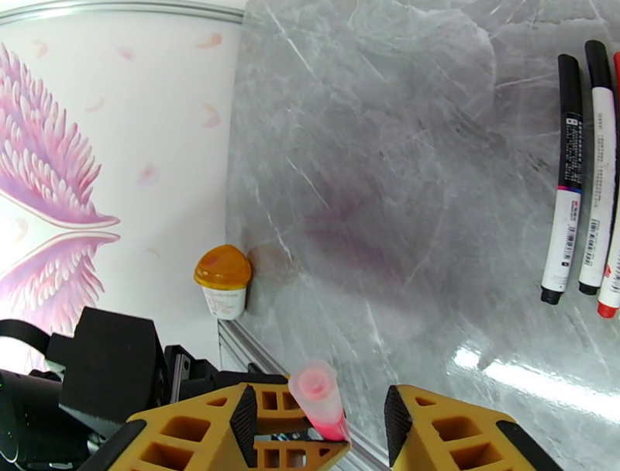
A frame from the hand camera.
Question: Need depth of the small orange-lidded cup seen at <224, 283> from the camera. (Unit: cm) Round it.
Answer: 49

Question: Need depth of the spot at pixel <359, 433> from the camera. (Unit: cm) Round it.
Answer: 31

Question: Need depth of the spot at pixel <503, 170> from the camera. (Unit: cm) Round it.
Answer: 18

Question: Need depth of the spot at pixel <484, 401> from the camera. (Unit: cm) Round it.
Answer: 19

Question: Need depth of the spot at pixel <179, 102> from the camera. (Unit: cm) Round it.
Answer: 62

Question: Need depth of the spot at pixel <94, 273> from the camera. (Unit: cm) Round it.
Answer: 58

